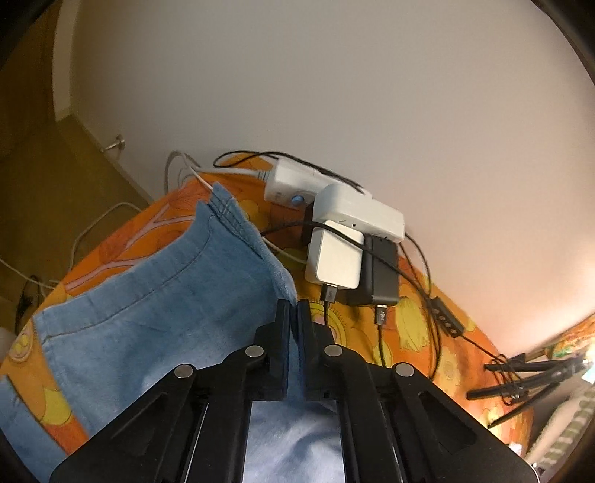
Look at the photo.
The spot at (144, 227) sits eighteen centimetres from the camera.
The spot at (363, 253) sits nineteen centimetres from the camera.
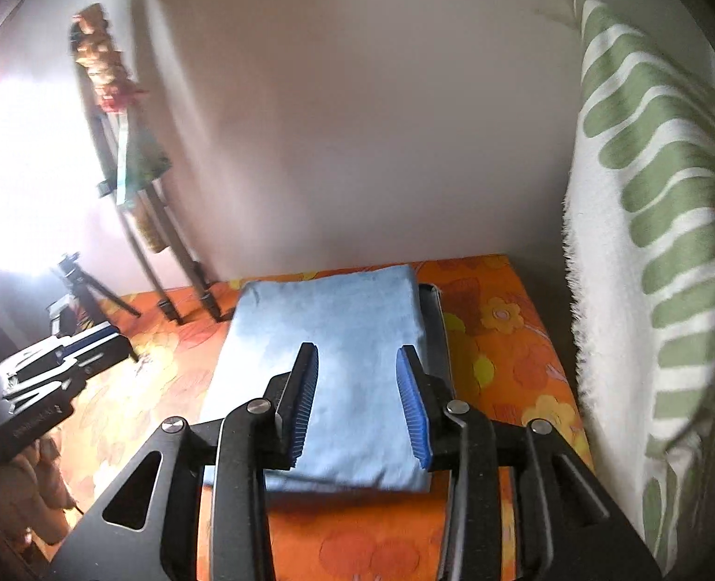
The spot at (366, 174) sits thirty-three centimetres from the camera.
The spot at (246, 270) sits forty-four centimetres from the camera.
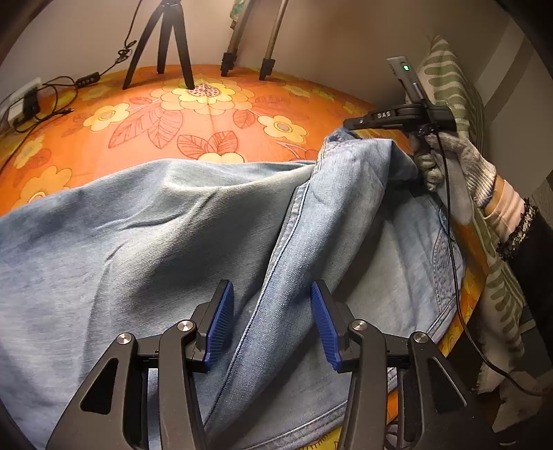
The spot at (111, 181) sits twelve centimetres from the camera.
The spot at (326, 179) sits fifteen centimetres from the camera.
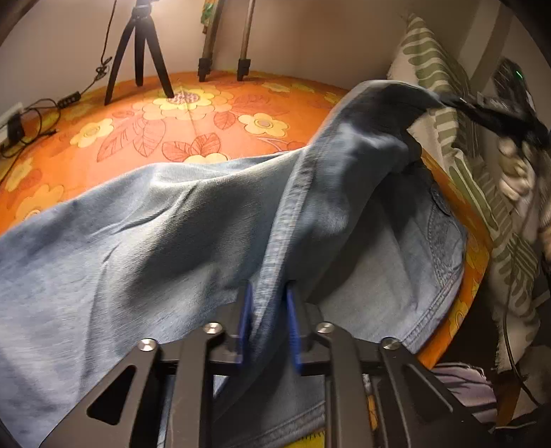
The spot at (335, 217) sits thirteen centimetres from the camera.
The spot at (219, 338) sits seven centimetres from the camera.
